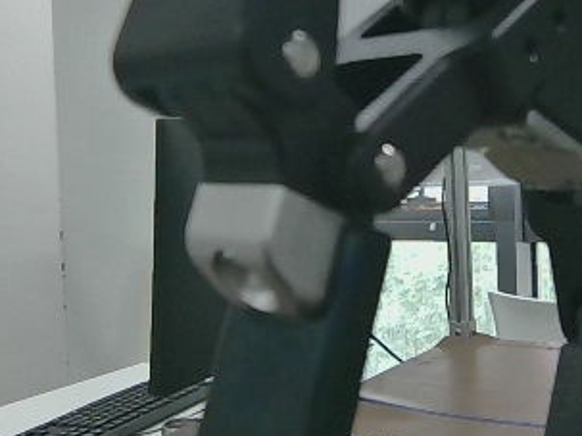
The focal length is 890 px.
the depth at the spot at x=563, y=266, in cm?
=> The spot at x=563, y=266 sits about 18.5 cm away.
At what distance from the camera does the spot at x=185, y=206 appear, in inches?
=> The depth is 41.0 in.
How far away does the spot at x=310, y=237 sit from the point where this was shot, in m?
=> Around 0.114 m.
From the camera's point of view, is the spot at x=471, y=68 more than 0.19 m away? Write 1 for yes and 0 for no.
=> 0
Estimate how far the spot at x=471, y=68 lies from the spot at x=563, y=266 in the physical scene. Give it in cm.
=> Estimated: 7.1 cm.
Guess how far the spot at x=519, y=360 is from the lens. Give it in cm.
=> 122.4 cm from the camera.
